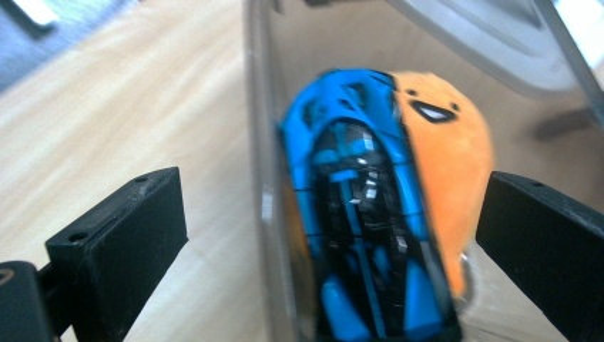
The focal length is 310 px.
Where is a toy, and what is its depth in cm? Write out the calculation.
Location: (381, 278)
Edges: (302, 222), (424, 199)
Apparent size = √((424 − 302)² + (222 − 199)²) = 124 px
True size ≈ 6.1 cm
Depth = focal length × true size ÷ apparent size = 310 × 6.1 ÷ 124 = 15.2 cm
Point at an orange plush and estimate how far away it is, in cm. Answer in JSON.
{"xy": [443, 121], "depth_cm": 17.6}
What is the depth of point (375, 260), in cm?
14.4
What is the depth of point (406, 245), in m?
0.141
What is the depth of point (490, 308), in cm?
23.0
